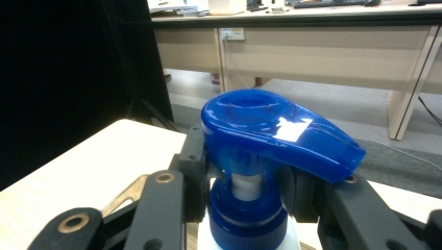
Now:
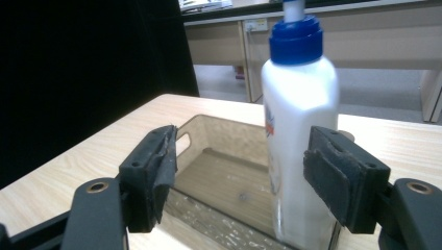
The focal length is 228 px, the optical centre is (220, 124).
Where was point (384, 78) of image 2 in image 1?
[356, 91]
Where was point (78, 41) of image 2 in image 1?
[31, 43]
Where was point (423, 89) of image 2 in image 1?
[391, 105]
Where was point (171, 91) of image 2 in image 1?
[141, 98]
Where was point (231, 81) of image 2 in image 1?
[208, 86]
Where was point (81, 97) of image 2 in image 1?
[36, 106]
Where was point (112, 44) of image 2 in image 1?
[73, 47]
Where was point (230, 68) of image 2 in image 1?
[207, 73]
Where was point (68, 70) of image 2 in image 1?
[18, 76]
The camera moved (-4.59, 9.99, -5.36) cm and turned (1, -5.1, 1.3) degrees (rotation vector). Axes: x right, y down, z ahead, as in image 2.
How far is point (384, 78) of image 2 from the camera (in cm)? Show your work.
In image 1: (356, 91)
Lens distortion: small
Without the rotation = (356, 91) rotated by (-1, 5.1, -1.3) degrees = (384, 90)
Disparity in y = 90 - 78 = 12 px
Pixels from centre = 90 - 124 = -34 px
Depth = (focal length × move down - pixels from centre × move ahead) / disparity = (228 × 9.99 - (-34) × (-5.36)) / 12 = (2277.72 - 182.24) / 12 = 2095.48 / 12 = 174.6 cm
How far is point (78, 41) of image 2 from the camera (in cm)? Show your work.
In image 1: (31, 43)
Lens distortion: small
Without the rotation = (31, 43) rotated by (-1, 5.1, -1.3) degrees = (62, 56)
Disparity in x = 62 - 78 = -16 px
Pixels from centre = 62 - 220 = -158 px
Depth = (focal length × move right - pixels from centre × move ahead) / disparity = (228 × (-4.59) - (-158) × (-5.36)) / (-16) = (-1046.52 - 846.88) / (-16) = -1893.4 / (-16) = 118.3 cm
